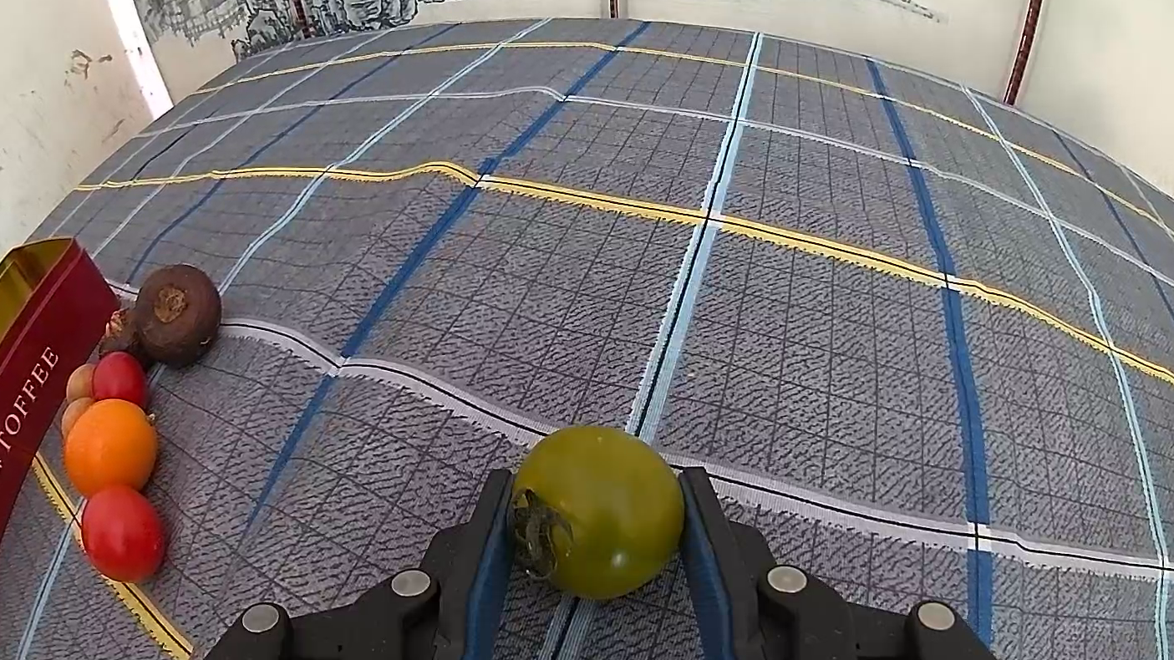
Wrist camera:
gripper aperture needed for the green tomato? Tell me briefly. The green tomato: about 0.036 m.
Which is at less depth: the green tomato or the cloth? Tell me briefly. The green tomato is nearer.
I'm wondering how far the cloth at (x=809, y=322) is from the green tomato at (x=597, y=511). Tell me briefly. Around 0.107 m.
